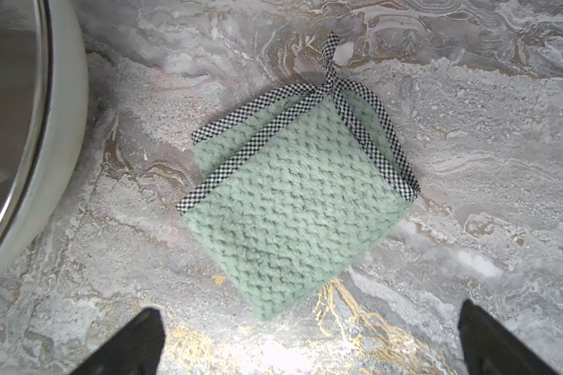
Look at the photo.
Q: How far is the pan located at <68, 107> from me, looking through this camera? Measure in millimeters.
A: 187 millimeters.
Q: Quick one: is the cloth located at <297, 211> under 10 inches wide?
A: Yep.
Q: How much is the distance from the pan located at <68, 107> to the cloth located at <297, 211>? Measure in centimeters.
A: 15.5 centimeters.
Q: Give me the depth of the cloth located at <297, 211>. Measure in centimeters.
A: 21.7 centimeters.
